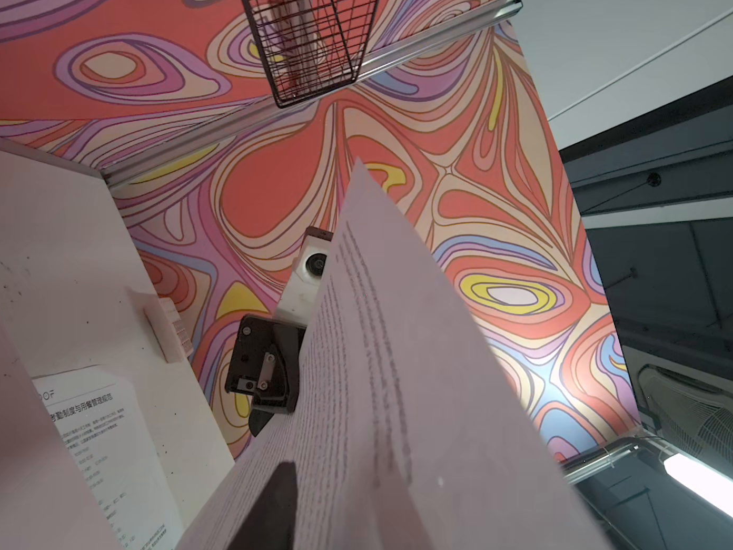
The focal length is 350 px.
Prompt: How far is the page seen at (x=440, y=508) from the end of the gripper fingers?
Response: 0.034 metres

